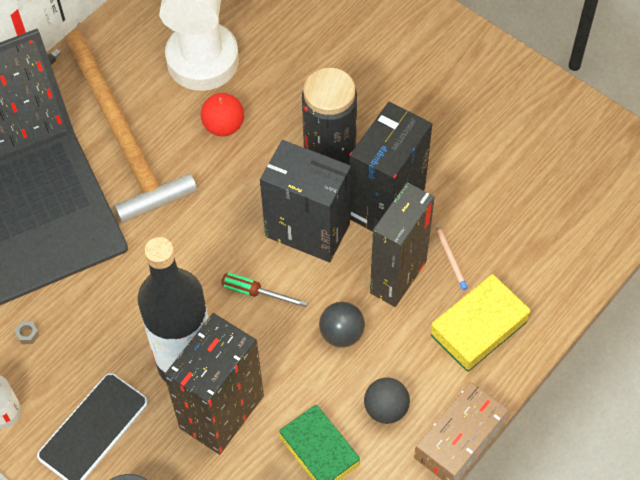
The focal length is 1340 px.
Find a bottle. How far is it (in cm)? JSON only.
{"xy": [169, 304], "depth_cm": 150.2}
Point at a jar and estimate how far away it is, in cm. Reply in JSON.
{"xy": [330, 113], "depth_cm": 171.5}
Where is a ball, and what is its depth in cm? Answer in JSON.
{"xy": [386, 400], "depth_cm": 161.6}
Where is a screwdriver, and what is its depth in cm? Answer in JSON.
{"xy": [254, 288], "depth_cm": 173.0}
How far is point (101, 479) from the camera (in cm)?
162.9
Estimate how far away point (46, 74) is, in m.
1.767
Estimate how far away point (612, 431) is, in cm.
262.8
